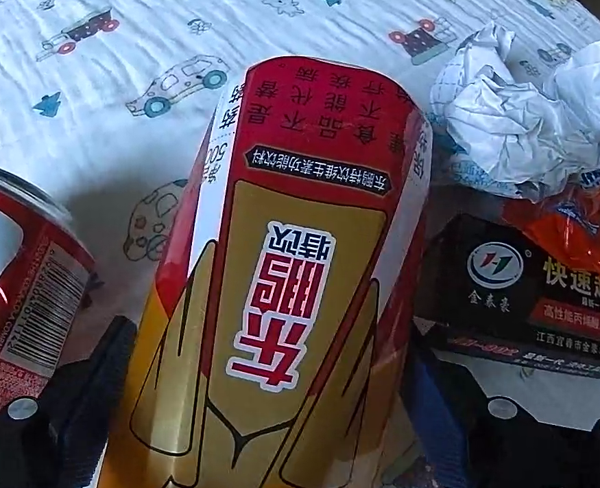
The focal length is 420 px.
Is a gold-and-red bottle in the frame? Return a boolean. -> True
